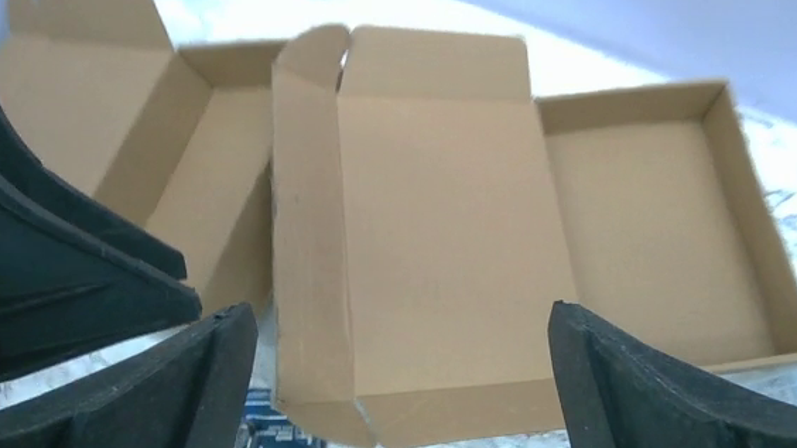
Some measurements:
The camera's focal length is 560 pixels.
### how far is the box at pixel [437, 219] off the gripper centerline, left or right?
Something like 0.020 m to the right.

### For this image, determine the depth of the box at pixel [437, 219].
It's about 0.446 m away.

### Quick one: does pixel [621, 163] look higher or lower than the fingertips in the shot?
In the shot, pixel [621, 163] appears higher than the fingertips.

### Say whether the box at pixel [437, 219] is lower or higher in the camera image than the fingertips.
The box at pixel [437, 219] is higher in the camera image.

